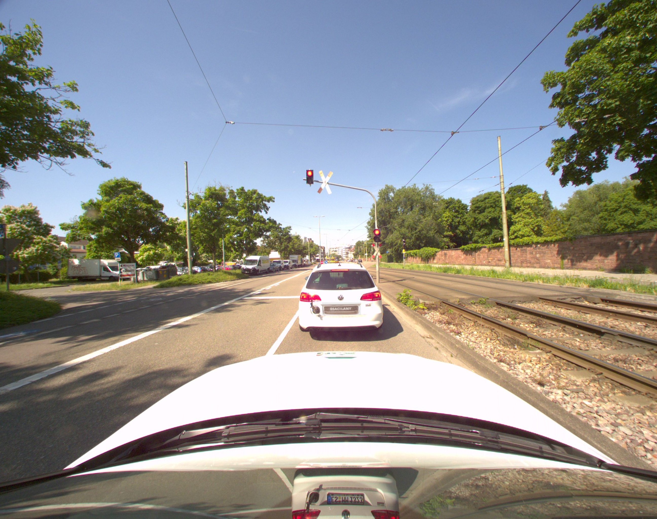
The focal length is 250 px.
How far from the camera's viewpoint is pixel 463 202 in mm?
77062

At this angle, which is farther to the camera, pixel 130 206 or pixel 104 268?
pixel 104 268

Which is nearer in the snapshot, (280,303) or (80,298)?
(280,303)

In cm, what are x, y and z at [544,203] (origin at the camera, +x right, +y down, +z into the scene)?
(6354, -1627, 7382)

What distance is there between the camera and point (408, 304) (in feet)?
23.1

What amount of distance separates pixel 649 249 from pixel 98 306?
2513cm

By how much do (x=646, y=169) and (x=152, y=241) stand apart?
36.3 m

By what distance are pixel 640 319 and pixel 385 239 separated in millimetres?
49847

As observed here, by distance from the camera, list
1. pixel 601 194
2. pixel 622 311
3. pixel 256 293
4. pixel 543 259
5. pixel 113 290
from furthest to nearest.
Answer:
pixel 601 194, pixel 113 290, pixel 543 259, pixel 256 293, pixel 622 311

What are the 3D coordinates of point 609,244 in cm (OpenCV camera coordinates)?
(1472, -73, 1307)

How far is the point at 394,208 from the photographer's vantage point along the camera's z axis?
57781 millimetres

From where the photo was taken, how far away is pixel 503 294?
318 inches

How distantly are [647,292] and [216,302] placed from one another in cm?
1356

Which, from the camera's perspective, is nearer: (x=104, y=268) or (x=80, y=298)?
(x=80, y=298)

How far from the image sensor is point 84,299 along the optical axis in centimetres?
1353

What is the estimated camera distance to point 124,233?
23.4 meters

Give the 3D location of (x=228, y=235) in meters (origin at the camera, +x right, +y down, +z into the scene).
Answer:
(-12.95, -2.72, 30.41)

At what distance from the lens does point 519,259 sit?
64.4 feet

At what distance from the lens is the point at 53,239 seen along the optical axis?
29720 mm

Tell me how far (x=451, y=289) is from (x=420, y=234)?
42.5 meters

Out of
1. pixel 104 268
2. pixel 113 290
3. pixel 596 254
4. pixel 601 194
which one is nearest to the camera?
pixel 596 254

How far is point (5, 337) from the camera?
5.84 meters

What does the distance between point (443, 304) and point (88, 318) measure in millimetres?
11107
